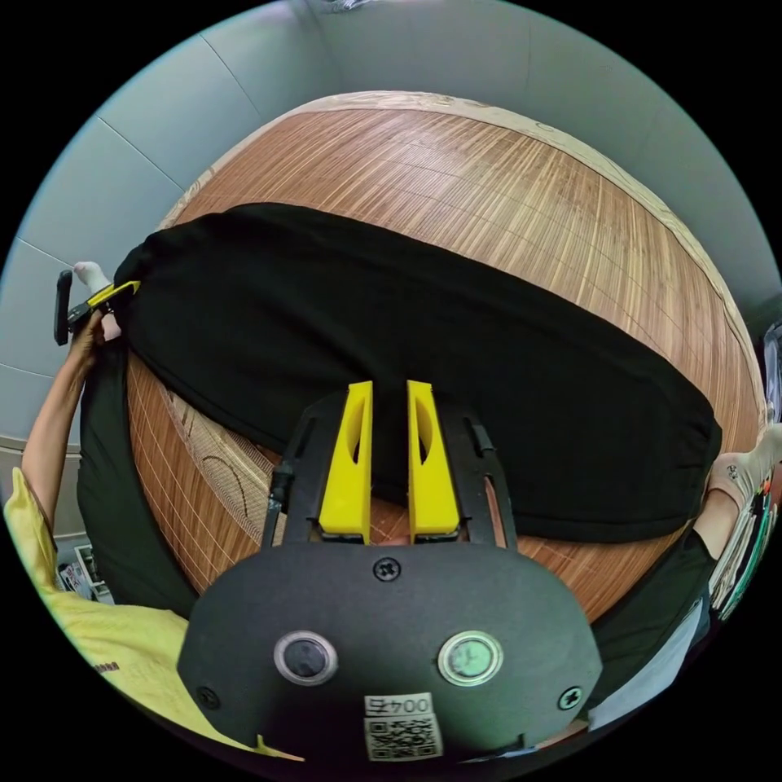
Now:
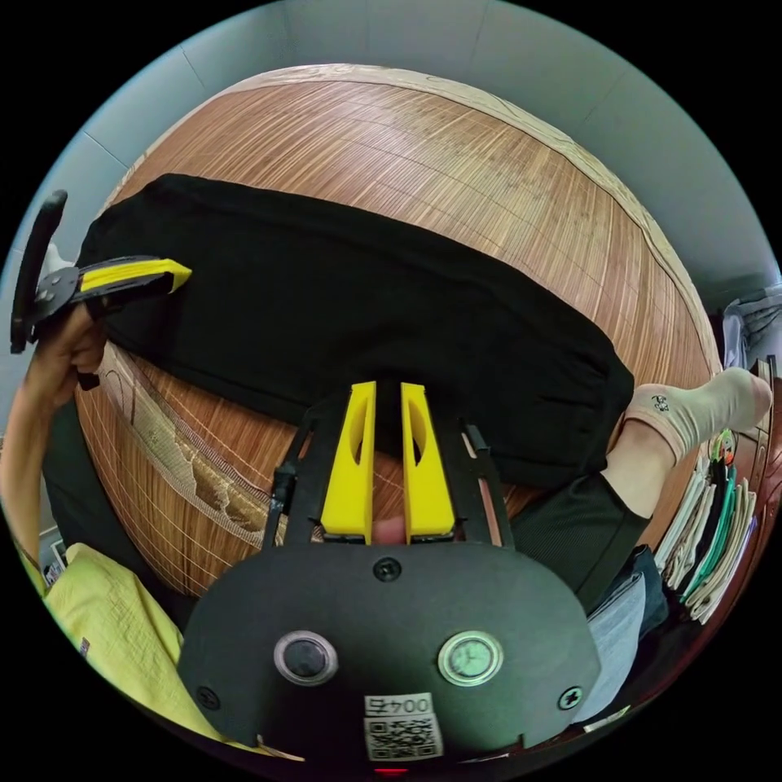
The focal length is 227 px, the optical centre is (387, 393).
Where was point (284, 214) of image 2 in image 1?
[518, 305]
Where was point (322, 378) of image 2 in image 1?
[574, 506]
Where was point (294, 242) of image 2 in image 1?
[543, 350]
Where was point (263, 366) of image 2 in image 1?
[521, 500]
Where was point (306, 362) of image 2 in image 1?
[563, 492]
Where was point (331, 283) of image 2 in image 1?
[585, 410]
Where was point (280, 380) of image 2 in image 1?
[537, 513]
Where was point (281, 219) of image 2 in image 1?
[517, 311]
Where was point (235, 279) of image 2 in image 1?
[478, 389]
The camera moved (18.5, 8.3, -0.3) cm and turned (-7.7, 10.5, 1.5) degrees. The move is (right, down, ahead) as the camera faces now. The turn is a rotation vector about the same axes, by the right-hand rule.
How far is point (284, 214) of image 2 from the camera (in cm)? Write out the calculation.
In image 1: (518, 305)
Lens distortion: too large to triangulate
Depth ≈ 17.7 cm
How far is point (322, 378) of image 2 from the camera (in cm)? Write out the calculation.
In image 1: (574, 506)
Lens distortion: too large to triangulate
Depth ≈ 18.1 cm
